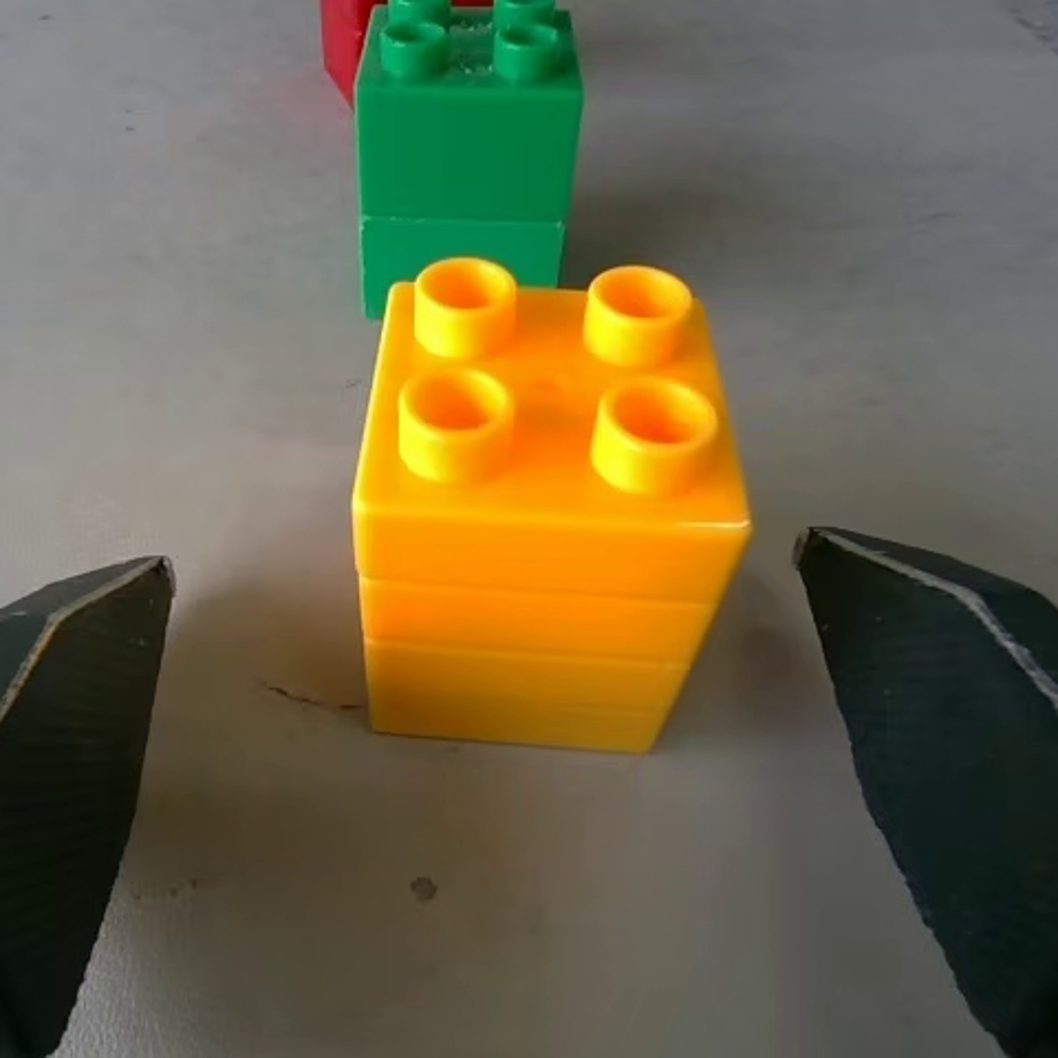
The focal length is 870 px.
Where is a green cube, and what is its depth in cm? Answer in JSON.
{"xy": [468, 104], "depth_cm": 11.4}
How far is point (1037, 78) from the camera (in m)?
0.193
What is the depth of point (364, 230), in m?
0.126
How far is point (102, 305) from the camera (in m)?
0.141
